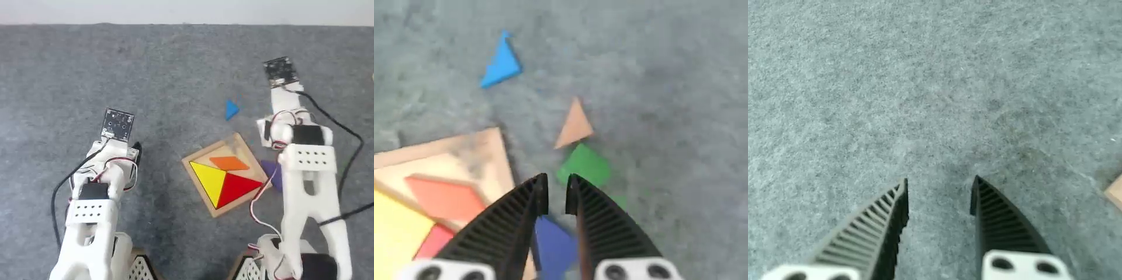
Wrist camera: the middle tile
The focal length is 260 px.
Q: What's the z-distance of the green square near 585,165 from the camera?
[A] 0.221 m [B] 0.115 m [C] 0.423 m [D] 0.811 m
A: A
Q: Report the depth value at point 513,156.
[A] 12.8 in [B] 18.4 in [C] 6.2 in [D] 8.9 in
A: D
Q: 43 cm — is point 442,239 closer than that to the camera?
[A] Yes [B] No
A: A
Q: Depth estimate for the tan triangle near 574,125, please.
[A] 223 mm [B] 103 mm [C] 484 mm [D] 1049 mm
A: A
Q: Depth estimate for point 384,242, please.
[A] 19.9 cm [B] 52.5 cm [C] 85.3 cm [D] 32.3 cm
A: A
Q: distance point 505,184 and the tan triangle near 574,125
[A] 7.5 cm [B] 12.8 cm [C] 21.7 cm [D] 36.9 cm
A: A
